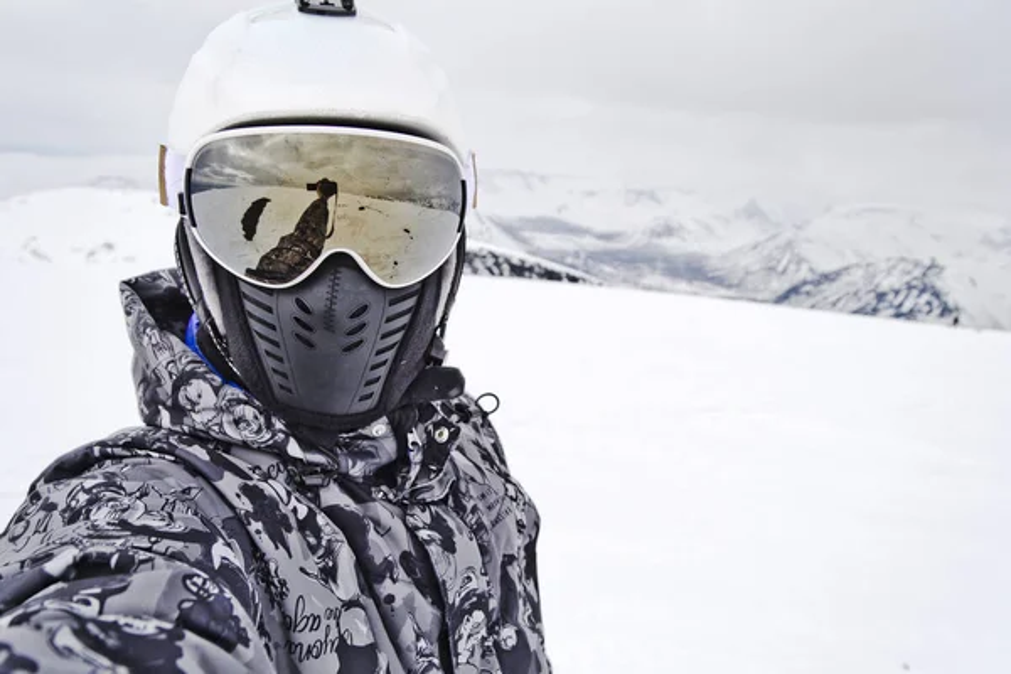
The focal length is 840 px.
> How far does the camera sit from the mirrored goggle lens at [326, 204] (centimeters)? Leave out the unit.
51.9
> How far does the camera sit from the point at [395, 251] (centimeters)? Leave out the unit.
54.0
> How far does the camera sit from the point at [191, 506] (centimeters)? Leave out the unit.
40.4
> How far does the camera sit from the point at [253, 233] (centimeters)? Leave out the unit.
51.8
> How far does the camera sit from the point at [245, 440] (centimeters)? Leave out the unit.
44.0
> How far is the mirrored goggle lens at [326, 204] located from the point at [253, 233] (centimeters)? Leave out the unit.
4.8
